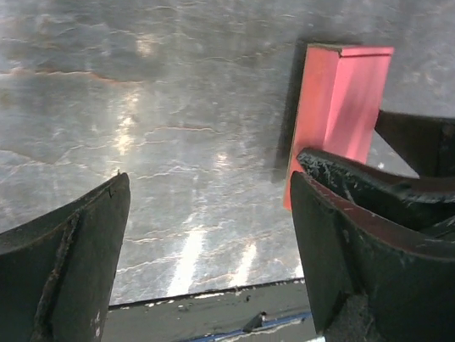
How far does the box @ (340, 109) sit to either side of the jaws, in metres?
Roughly 0.091 metres to the right for the box.
